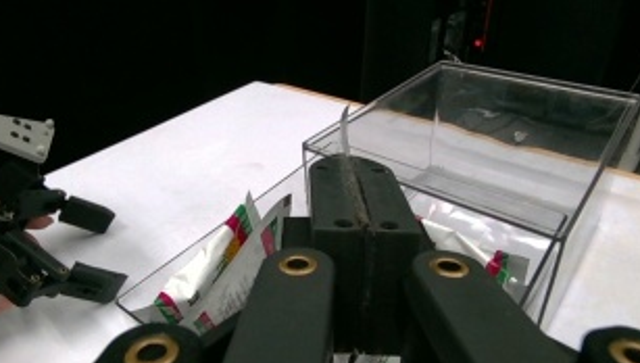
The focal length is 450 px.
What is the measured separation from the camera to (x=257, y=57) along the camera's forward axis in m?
1.615

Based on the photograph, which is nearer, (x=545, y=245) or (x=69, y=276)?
(x=545, y=245)

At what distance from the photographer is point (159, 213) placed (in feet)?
1.382

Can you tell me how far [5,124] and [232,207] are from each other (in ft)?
0.644

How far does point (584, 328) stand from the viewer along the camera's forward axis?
0.294 m

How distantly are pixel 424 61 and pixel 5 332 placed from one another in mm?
1495

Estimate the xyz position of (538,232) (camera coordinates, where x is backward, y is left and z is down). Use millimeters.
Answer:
(-207, -99, 23)

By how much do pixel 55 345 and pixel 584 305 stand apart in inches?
14.07

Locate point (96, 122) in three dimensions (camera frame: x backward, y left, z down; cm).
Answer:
(-137.3, 68.6, -18.3)

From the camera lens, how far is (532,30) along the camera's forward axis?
169.1 cm

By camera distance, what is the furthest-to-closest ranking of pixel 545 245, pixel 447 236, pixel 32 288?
pixel 32 288, pixel 447 236, pixel 545 245

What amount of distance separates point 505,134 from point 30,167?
366 millimetres

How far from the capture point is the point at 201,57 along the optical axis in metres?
1.601

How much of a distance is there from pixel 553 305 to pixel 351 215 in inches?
9.67

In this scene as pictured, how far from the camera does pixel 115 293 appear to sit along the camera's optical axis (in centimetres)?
32.6

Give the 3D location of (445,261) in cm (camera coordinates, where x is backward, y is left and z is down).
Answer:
(-7.6, -2.1, 1.3)

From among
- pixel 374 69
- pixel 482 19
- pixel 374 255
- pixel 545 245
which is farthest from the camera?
pixel 482 19

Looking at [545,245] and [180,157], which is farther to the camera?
[180,157]

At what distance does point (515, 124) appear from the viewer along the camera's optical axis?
1.252ft

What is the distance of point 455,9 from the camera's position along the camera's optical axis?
189.4 centimetres

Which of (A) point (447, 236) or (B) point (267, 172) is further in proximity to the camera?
(B) point (267, 172)

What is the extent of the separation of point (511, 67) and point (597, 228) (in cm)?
163.3

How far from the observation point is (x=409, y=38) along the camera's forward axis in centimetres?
155.2
